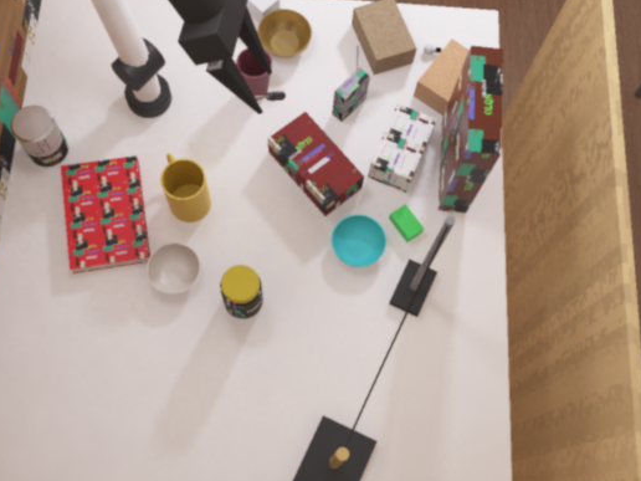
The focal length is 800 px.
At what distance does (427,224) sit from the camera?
4.965 ft

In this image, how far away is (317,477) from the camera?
4.391ft

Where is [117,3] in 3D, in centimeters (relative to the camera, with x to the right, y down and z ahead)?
(-32.2, -37.6, 128.7)

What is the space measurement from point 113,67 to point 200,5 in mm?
484

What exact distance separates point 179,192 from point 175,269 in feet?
0.495

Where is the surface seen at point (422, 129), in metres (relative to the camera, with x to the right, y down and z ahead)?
(0.193, -0.208, 1.505)

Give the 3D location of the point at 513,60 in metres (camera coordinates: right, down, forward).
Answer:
(0.649, -0.606, 2.679)

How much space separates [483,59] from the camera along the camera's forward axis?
1.332 m

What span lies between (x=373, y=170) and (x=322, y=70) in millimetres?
256

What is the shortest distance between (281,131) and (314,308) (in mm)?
337

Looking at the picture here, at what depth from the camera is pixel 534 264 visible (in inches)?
69.30

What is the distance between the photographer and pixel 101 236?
145.1cm

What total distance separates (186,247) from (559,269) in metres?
0.735

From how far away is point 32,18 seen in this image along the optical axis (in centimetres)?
159.1

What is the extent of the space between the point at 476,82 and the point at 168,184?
572mm

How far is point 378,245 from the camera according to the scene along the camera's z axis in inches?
58.45

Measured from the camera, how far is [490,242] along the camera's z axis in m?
1.506

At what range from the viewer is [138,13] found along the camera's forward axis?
1637 millimetres
